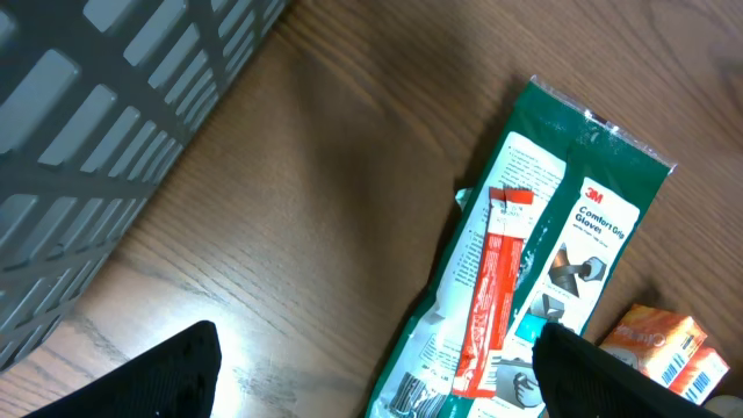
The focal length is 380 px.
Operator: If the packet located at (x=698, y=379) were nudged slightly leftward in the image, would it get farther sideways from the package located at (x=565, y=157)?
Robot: No.
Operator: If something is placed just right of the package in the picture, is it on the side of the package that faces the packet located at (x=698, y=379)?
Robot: Yes.
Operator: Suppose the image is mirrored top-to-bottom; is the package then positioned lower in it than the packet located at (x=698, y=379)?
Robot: Yes.
